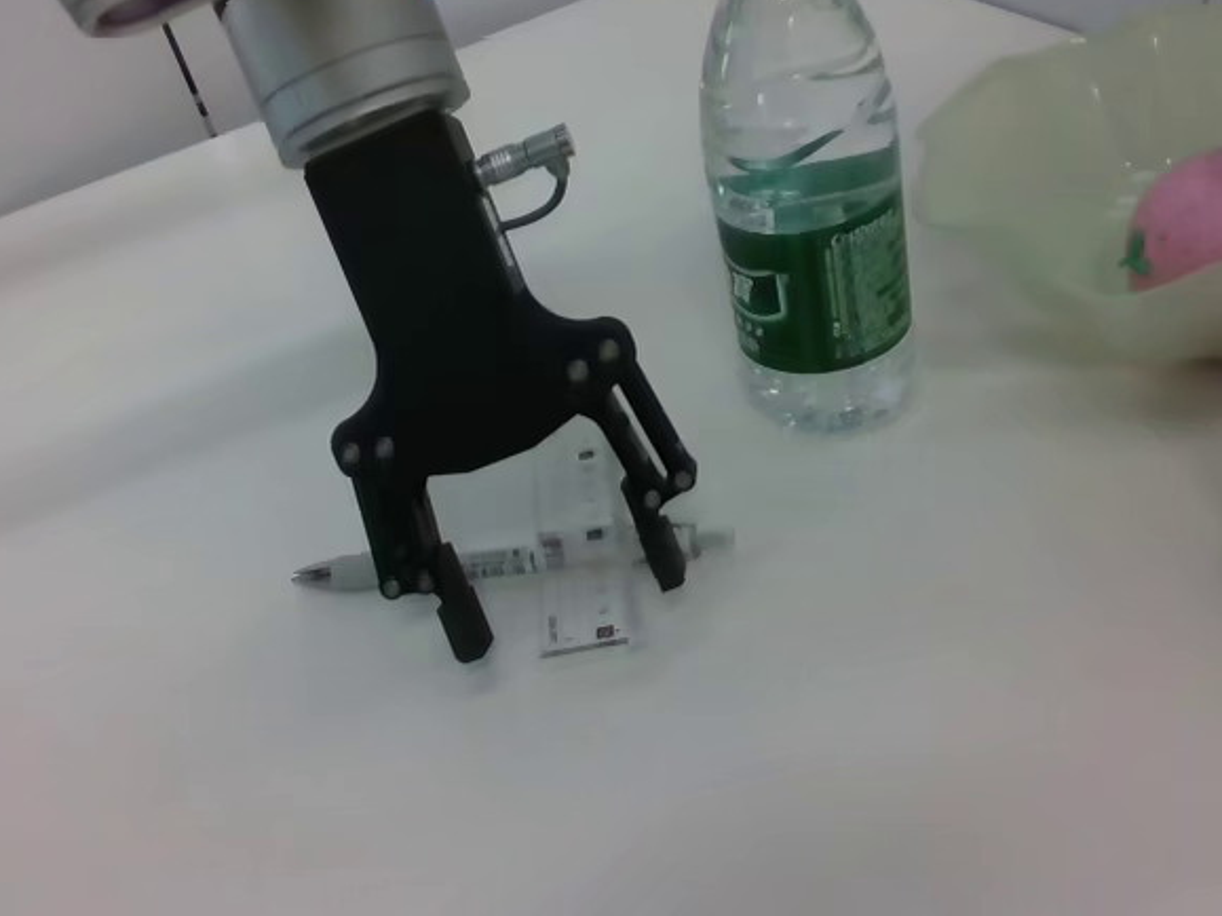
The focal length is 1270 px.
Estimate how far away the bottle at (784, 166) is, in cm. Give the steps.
Actual span ≈ 5.7 cm
Endpoints: (708, 173), (897, 158)
Span in the image = √((897 - 708)² + (173 - 158)²) = 190 px
Depth = focal length × actual span / span in the image = 1270 × 5.7 / 190 = 38.1 cm
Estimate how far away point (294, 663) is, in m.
0.41
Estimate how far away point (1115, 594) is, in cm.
35.5
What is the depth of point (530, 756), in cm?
35.5
